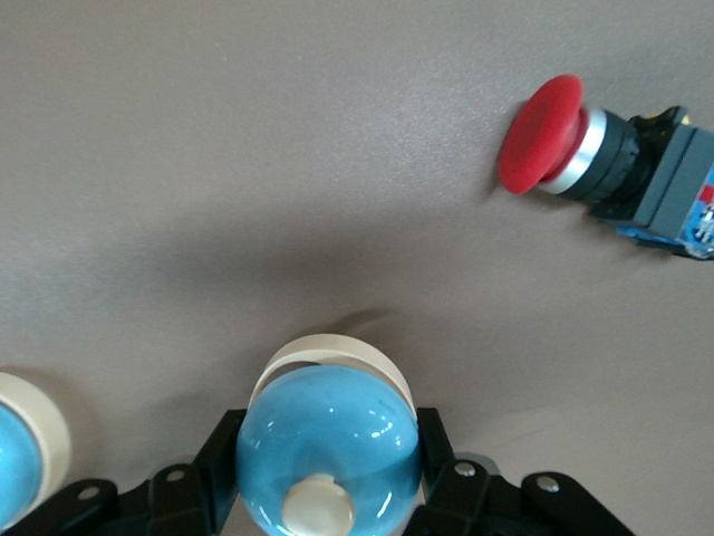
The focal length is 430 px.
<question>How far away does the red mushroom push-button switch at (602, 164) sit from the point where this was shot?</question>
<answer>about 12.6 cm</answer>
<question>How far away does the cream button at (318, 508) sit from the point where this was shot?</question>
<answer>about 11.1 cm</answer>
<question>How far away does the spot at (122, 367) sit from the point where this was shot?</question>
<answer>about 17.2 cm</answer>
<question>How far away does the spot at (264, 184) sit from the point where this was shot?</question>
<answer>about 15.9 cm</answer>
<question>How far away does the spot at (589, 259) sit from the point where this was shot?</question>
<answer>about 16.1 cm</answer>
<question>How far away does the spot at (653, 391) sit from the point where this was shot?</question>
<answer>about 16.9 cm</answer>
